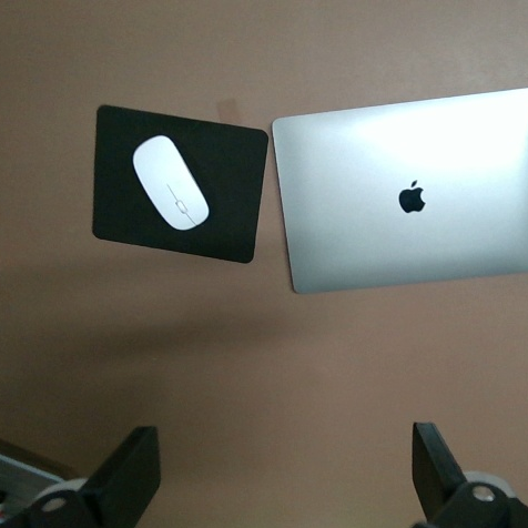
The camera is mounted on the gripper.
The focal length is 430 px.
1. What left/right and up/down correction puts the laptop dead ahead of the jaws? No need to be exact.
right 12 centimeters, up 12 centimeters
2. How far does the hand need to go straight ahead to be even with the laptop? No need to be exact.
35 centimeters
